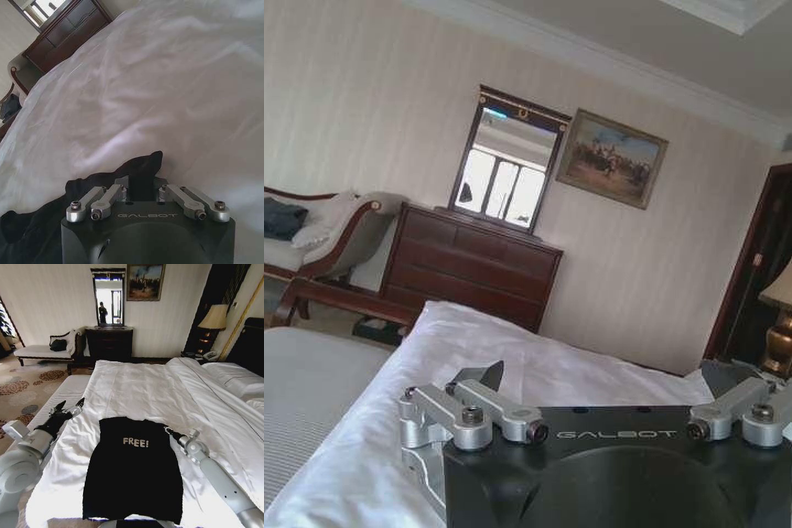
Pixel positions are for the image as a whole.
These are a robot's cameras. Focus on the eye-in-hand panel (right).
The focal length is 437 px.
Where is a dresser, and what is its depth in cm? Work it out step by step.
Position in the image: (473, 264)
Edge pixels: (390, 250), (549, 292)
Size in the image = sqrt((549 - 390)^2 + (292 - 250)^2) = 164 px
Actual size ≈ 113.5 cm
Distance from the camera = focal length * actual size / size in the image = 437 * 113.5 / 164 = 302.4 cm
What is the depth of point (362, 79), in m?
3.219
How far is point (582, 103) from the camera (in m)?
3.488
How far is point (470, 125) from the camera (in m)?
3.378
